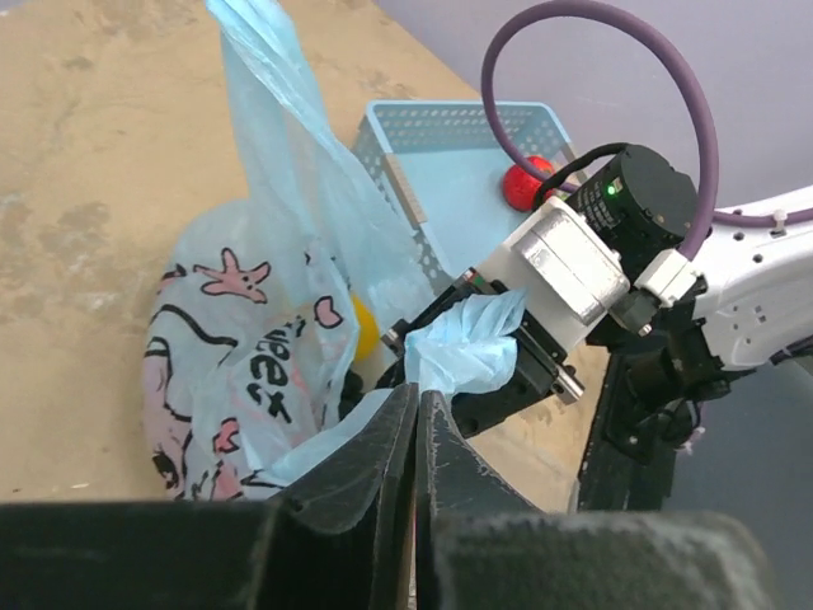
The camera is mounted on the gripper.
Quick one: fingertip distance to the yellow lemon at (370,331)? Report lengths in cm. approx. 19.5cm
